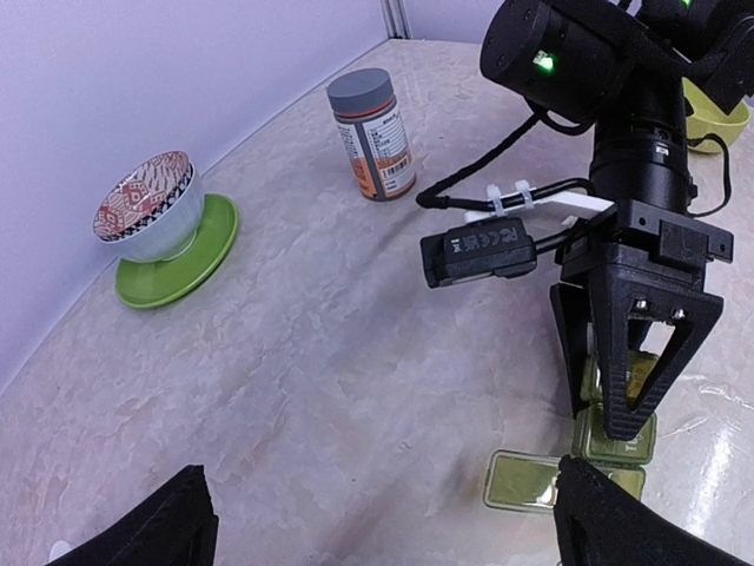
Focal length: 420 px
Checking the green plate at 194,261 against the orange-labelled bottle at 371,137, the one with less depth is the orange-labelled bottle.
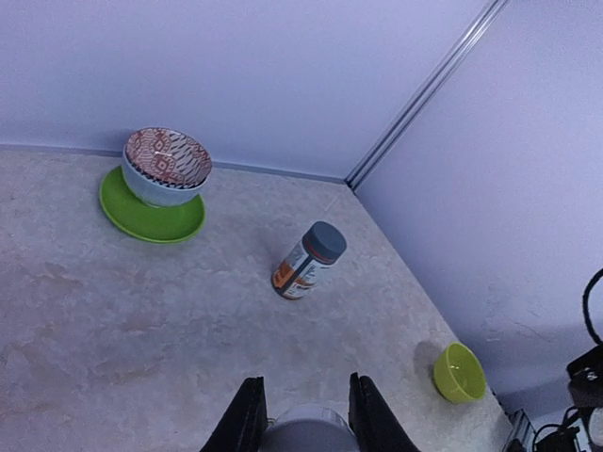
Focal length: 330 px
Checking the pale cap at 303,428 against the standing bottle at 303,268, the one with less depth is the pale cap.
